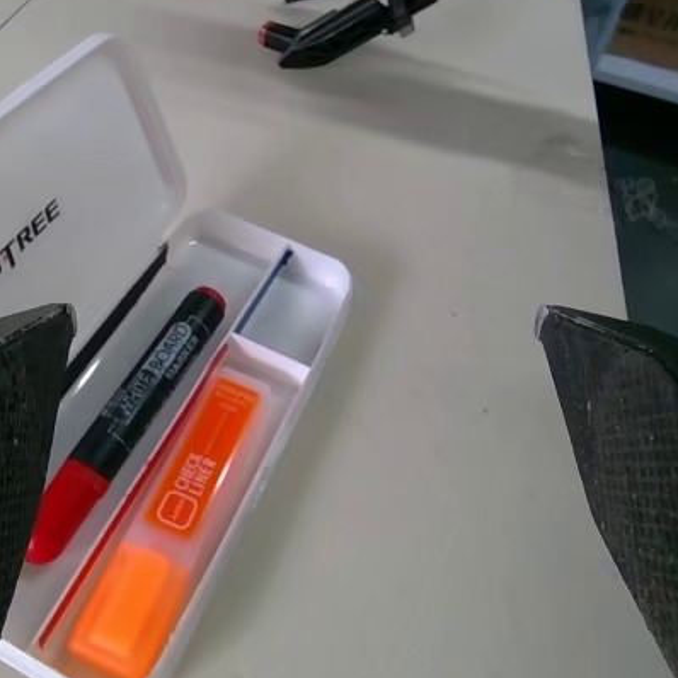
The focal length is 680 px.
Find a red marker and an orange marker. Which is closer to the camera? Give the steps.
Red marker: pixel (120, 425), depth ≈ 24.3 cm
Orange marker: pixel (125, 626), depth ≈ 20.4 cm
Depths: 20.4 < 24.3
Closer to the camera: orange marker
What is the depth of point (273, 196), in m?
0.35
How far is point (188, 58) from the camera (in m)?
0.43
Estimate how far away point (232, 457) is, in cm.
24.3
